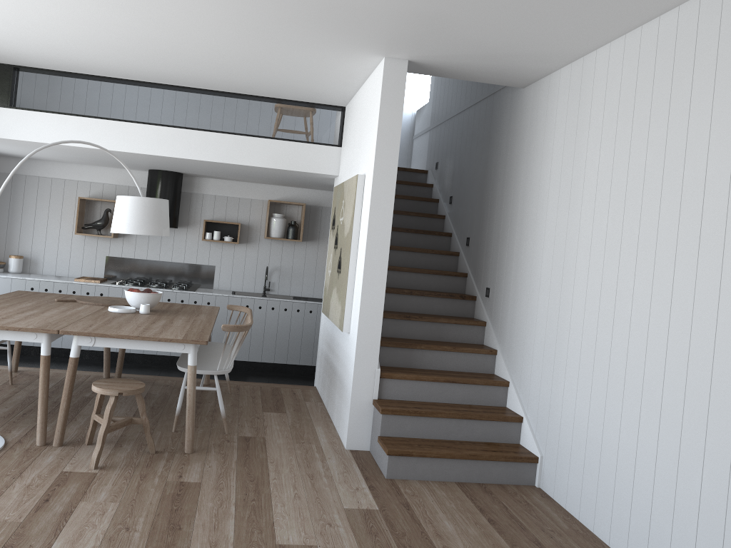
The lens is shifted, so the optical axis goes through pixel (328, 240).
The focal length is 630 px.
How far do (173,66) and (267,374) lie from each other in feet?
12.3

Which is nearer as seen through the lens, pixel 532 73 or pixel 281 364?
pixel 532 73

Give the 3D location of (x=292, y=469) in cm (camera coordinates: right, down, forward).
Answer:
(-23, 147, 404)

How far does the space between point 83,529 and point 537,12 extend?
3.54 metres

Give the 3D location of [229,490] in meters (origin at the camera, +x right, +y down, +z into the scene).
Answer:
(-0.57, 1.43, 3.61)

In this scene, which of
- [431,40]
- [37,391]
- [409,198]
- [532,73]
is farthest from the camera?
[409,198]

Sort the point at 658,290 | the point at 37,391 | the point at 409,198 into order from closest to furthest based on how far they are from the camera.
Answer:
the point at 658,290 → the point at 37,391 → the point at 409,198

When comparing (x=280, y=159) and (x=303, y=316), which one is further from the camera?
(x=303, y=316)

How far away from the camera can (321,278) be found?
8.20m

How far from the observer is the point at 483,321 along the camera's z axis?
17.3 ft

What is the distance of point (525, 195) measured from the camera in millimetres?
4796

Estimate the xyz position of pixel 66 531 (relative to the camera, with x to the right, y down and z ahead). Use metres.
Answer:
(-1.23, 1.37, 2.95)

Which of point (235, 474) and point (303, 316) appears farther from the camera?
point (303, 316)

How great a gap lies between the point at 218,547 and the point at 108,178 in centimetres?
583

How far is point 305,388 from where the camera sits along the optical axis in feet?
20.7

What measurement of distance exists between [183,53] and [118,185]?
132 inches

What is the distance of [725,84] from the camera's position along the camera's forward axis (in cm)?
285

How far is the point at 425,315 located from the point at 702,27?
9.92 feet

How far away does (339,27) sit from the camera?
4.03 m

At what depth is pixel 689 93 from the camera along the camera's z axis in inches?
122

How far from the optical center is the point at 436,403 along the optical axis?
15.1 ft

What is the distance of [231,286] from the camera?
8.05 metres

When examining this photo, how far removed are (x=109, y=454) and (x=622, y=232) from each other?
11.0ft
